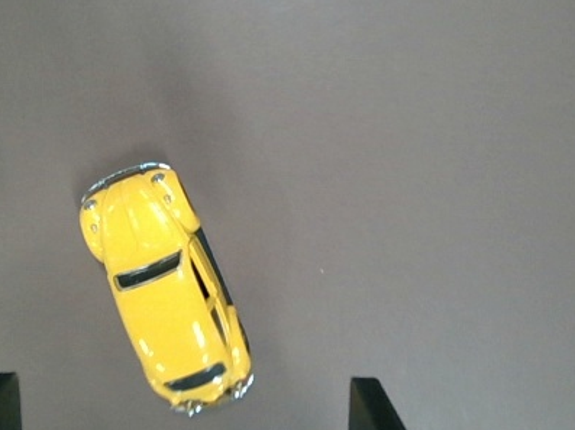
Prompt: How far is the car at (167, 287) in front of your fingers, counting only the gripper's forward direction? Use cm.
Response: Looks like 5.8 cm.

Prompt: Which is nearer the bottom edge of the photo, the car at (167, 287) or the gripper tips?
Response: The gripper tips are closer to the bottom edge than the car at (167, 287).

